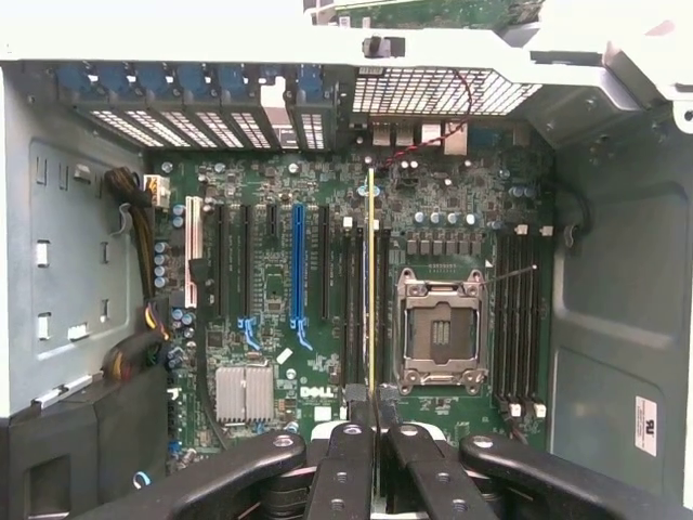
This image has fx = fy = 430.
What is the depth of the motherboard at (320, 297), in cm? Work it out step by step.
Real span: about 30.8 cm
Opposite edges: (170, 306), (549, 284)
Span in pixels = sqrt((549 - 170)^2 + (306 - 284)^2) = 380 px
Depth = focal length * real span / span in pixels = 430 * 30.8 / 380 = 34.9 cm
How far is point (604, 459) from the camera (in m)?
0.28
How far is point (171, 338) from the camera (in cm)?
34.2
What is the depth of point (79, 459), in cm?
22.0
